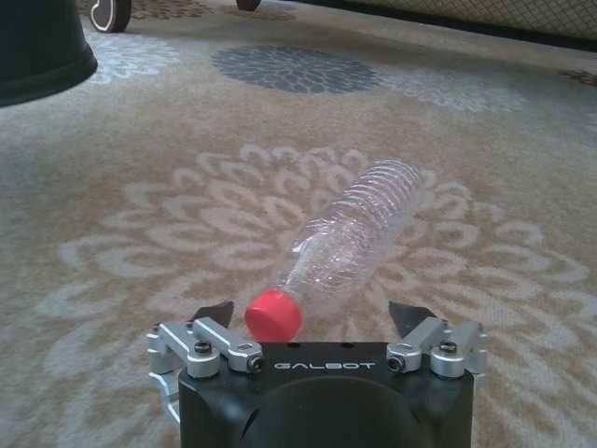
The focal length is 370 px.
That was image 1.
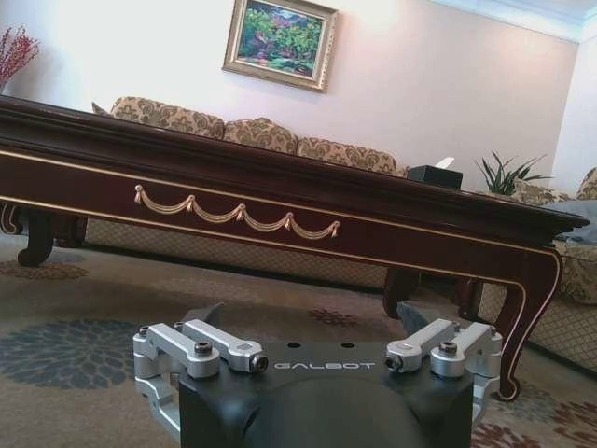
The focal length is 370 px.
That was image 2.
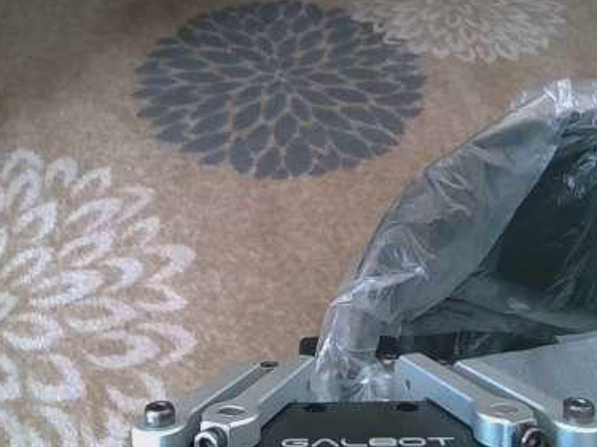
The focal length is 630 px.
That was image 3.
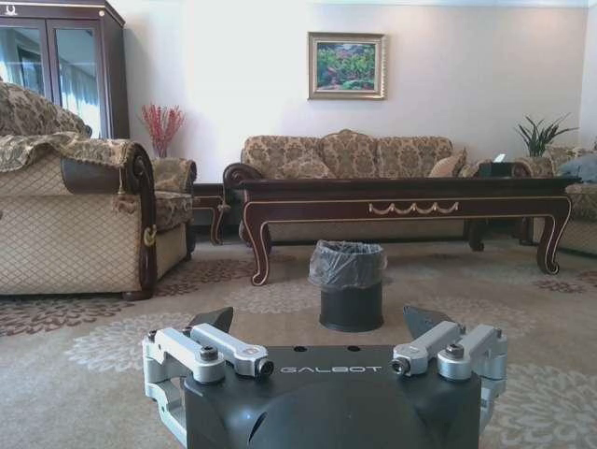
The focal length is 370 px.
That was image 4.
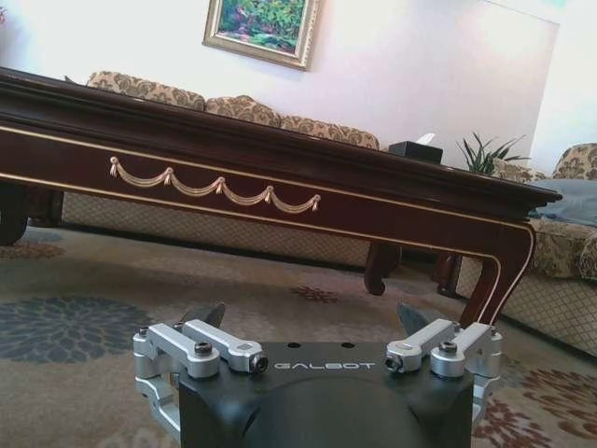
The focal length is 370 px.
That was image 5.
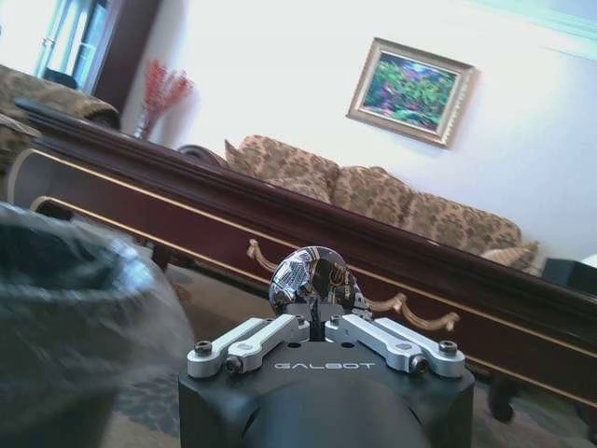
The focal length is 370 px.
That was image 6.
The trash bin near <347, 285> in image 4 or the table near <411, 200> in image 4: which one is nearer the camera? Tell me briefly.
It's the trash bin.
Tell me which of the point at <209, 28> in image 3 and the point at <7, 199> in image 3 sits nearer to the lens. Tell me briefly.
The point at <7, 199> in image 3 is in front.
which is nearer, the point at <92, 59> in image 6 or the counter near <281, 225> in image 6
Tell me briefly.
Should be the counter near <281, 225> in image 6.
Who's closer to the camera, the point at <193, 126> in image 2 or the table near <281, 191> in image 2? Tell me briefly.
The table near <281, 191> in image 2 is nearer the lens.
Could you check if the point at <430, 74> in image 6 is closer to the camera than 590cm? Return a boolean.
True
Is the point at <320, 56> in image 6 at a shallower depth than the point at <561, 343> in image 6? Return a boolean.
False
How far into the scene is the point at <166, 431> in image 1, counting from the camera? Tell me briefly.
The point at <166, 431> in image 1 sits about 19.1cm away.
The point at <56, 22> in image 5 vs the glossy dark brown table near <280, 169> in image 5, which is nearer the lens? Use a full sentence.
The glossy dark brown table near <280, 169> in image 5 is closer to the camera.
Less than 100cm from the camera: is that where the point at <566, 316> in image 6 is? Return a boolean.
True
